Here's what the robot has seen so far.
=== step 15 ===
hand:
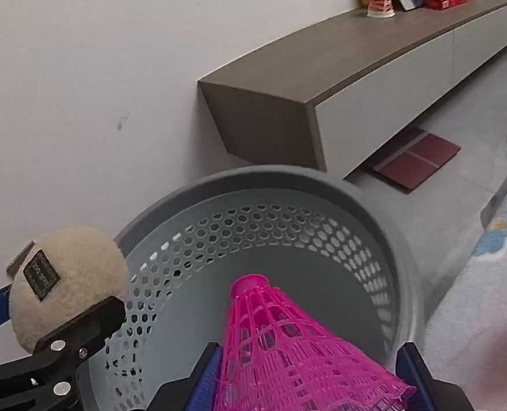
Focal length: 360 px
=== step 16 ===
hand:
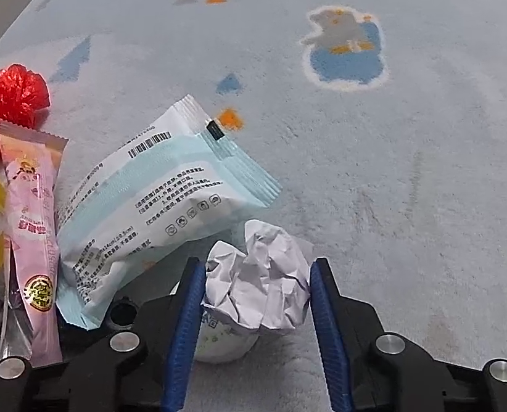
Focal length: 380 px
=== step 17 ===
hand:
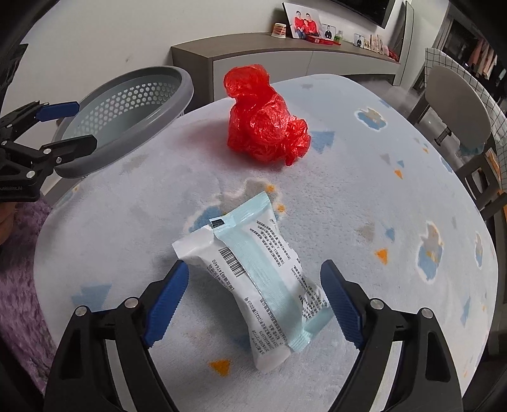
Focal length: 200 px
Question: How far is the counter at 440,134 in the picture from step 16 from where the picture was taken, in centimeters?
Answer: 18.5 cm

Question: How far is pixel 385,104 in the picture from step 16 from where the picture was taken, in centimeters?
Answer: 19.8 cm

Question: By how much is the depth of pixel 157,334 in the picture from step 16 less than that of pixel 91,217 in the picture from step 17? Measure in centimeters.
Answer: 6.0 cm

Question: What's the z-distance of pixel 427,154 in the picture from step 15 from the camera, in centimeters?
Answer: 92.3 cm

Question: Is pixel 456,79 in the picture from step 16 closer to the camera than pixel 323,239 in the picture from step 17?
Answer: no

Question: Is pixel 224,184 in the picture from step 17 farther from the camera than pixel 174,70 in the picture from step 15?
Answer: no

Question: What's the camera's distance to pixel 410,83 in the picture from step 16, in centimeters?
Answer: 20.4 cm

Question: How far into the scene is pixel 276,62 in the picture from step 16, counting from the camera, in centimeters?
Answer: 22.4 cm

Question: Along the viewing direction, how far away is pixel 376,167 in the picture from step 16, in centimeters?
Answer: 18.0 cm

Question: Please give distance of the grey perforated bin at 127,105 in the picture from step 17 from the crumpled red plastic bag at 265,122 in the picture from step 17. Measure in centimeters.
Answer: 36.6 cm

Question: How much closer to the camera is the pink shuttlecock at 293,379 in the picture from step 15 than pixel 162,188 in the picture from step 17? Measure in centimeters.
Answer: 7.4 cm

